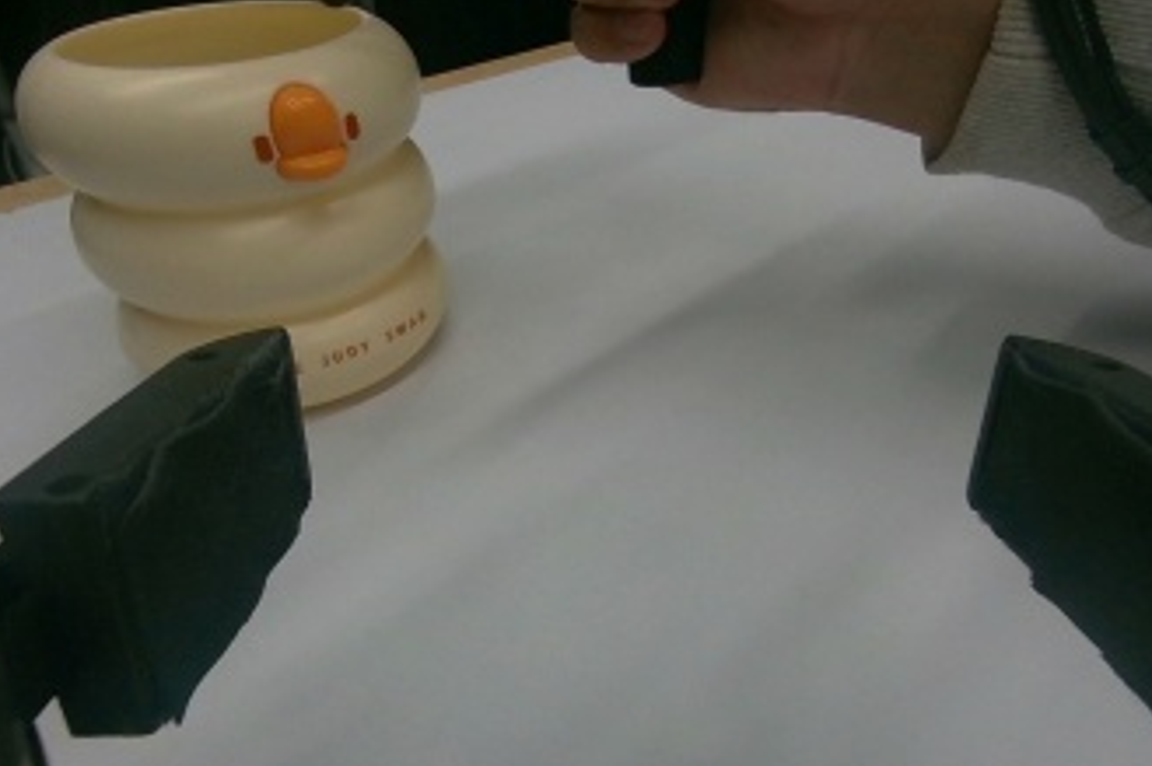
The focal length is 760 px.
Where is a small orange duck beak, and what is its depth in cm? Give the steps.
Pixel: (306, 131)
Edge pixels: (297, 81), (316, 177)
Span in the image = √((316 − 297)² + (177 − 81)²) = 98 px
Actual span ≈ 2.2 cm
Distance = focal length × actual span / span in the image = 760 × 2.2 / 98 = 17.1 cm
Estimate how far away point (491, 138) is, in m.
0.428
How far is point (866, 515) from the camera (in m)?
0.196
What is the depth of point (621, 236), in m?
0.328
